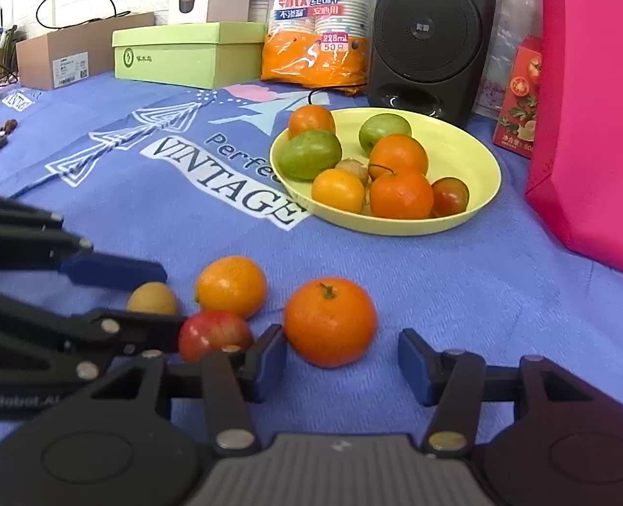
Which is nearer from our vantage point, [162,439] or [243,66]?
[162,439]

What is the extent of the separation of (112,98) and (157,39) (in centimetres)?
11.1

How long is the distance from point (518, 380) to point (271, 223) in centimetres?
18.0

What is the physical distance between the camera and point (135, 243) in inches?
8.22

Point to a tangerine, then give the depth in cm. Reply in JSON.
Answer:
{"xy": [330, 322], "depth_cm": 12.5}

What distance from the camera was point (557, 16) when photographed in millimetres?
195

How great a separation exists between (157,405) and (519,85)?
377mm

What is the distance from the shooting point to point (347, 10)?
1.233 ft

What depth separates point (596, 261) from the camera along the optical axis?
0.671ft

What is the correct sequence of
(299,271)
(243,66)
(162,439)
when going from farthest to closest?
(243,66)
(299,271)
(162,439)

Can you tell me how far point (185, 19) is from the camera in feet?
1.470

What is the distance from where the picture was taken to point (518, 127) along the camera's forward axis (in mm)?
306

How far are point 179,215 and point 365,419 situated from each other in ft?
0.581

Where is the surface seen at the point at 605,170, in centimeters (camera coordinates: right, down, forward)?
(19.9, -5.6, 18.2)

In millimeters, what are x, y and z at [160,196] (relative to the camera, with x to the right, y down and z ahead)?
(-110, -41, 244)

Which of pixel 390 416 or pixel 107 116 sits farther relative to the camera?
pixel 107 116

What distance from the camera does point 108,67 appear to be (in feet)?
1.919

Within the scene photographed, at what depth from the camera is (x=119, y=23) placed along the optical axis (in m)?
0.551
